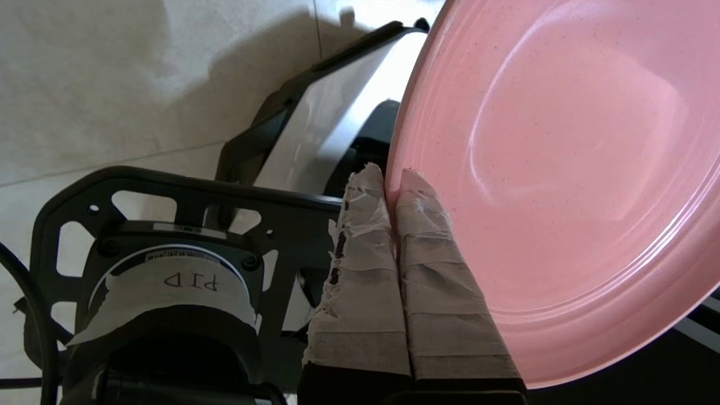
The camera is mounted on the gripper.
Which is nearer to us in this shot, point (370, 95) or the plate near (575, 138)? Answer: The plate near (575, 138) is nearer the lens.
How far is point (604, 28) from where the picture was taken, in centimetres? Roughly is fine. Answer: It's roughly 15 cm from the lens.
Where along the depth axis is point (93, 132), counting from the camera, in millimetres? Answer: Around 639 mm.
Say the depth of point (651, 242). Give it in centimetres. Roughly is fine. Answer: It's roughly 19 cm from the lens.
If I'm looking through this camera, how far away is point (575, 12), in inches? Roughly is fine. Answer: 6 in from the camera.
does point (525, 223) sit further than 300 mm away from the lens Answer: no
